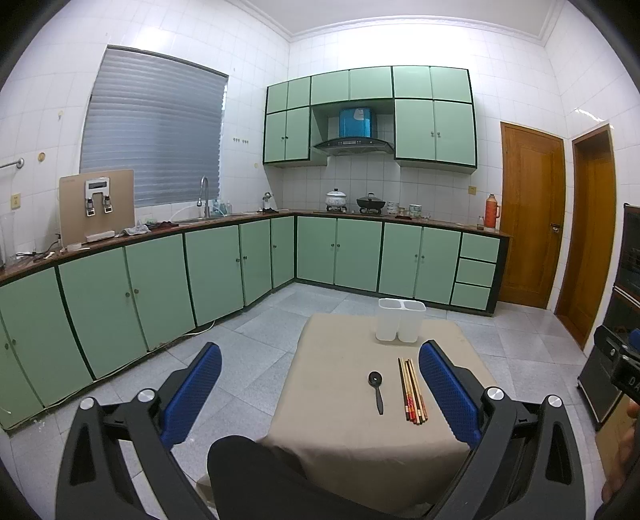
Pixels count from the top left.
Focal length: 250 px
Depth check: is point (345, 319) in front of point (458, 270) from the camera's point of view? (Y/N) Y
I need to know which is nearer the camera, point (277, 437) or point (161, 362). point (277, 437)
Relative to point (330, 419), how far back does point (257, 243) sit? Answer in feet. around 5.3 feet
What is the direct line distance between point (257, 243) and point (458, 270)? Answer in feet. around 5.9 feet
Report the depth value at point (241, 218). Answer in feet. around 6.2 feet
